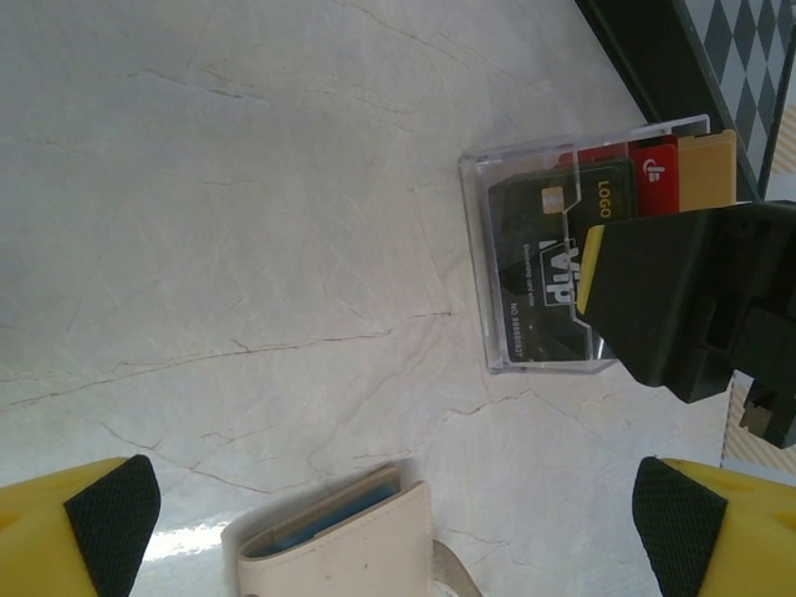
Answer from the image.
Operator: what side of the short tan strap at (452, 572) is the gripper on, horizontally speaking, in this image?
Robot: left
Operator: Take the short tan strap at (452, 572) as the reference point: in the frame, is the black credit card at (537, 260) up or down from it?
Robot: up
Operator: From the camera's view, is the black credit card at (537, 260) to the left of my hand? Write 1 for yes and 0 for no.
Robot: 0
